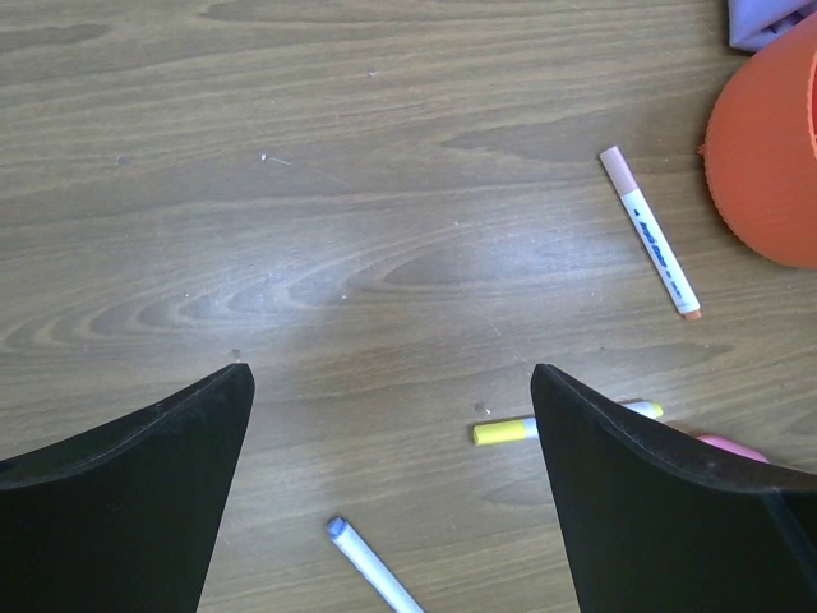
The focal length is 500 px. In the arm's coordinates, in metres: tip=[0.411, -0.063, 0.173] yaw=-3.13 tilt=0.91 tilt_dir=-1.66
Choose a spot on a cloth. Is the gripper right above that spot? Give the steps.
Cloth: at (758, 22)
Where the gripper would land: (367, 350)
Gap right in the picture ≈ 0.236 m
Gap up in the picture ≈ 0.200 m
Picture right, in the arm's axes = (cos(yaw), sin(yaw)) = (cos(-3.13), sin(-3.13)) = (-1.000, -0.012)
Picture up, in the arm's axes = (-sin(yaw), cos(yaw)) = (0.012, -1.000)
Move = gap right × picture right + gap up × picture up = 0.236 × (-1.000, -0.012) + 0.200 × (0.012, -1.000) = (-0.234, -0.203) m
New position = tip + move = (0.411, -0.063) + (-0.234, -0.203) = (0.177, -0.266) m
Length of the move = √((-0.234)² + (-0.203)²) = 0.310 m
Lined up (within 0.02 m)? 0.310 ≥ 0.02, so no
